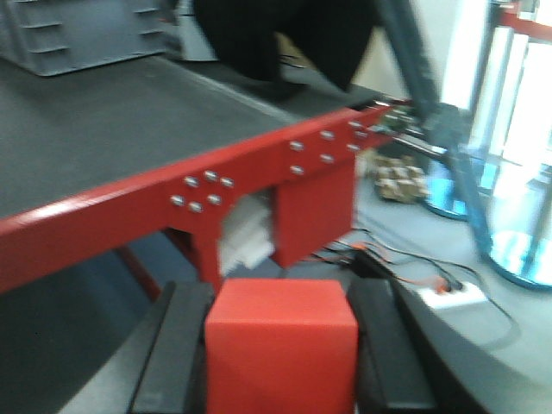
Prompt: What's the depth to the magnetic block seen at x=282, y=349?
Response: 94 millimetres

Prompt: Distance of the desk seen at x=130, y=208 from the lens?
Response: 638 millimetres

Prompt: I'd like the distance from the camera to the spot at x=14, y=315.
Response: 1536 millimetres

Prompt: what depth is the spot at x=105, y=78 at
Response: 1193 millimetres

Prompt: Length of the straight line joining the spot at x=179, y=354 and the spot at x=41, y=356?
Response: 1558 millimetres

